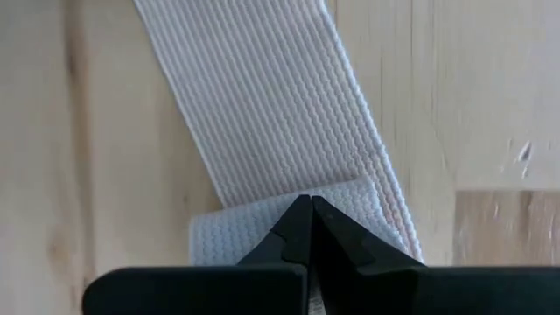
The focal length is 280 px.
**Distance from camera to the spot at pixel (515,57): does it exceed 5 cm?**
yes

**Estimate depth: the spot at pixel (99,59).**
13.1 cm

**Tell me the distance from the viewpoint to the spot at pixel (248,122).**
12.5 cm

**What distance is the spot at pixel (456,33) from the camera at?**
11.1 cm

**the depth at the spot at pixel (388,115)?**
11.7 cm

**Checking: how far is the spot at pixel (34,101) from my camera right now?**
13.6 cm

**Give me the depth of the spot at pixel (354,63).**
11.7 cm

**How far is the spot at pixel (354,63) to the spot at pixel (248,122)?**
5.1 cm

